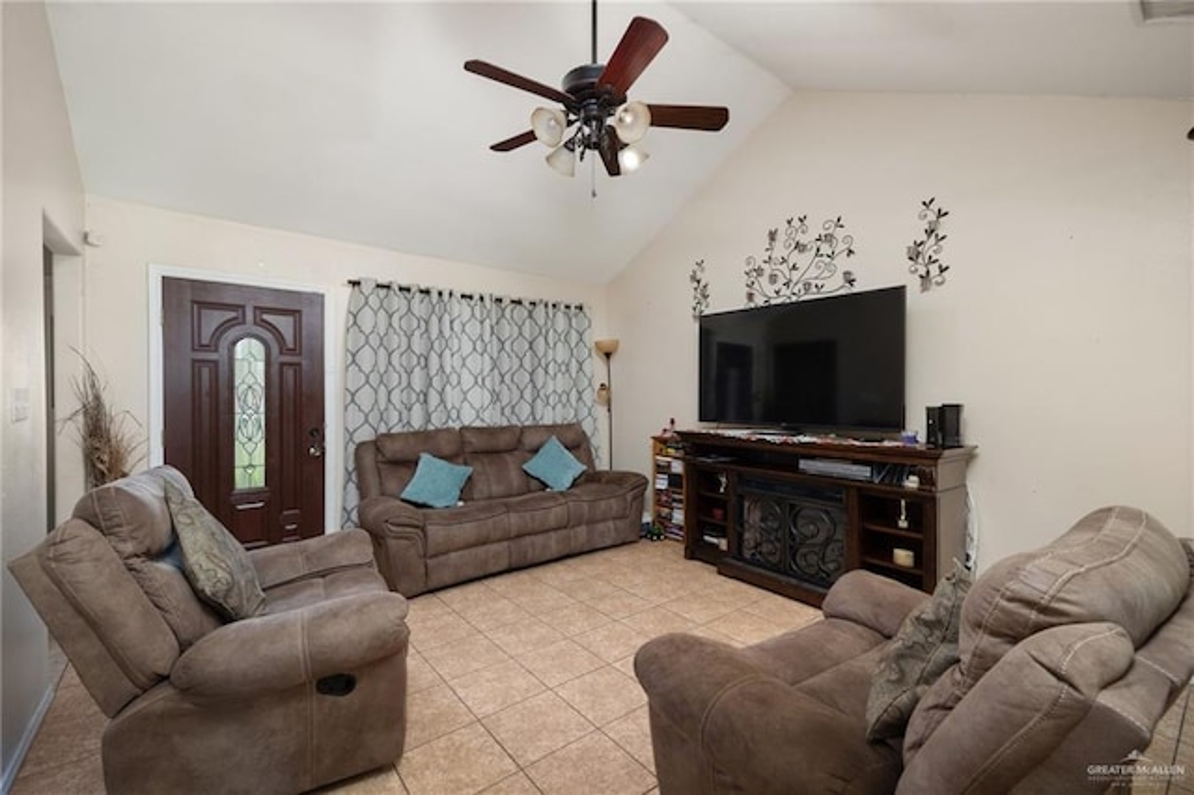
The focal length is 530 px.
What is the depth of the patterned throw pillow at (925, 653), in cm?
119.2
